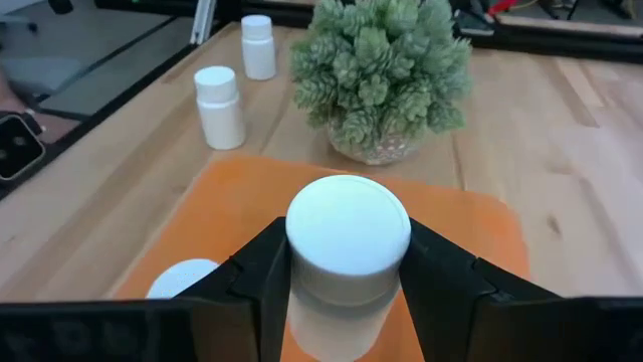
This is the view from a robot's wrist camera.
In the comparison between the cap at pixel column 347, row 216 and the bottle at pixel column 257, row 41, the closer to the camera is the cap.
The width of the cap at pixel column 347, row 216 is 3 centimeters.
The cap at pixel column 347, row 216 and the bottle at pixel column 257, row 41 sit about 37 centimeters from each other.
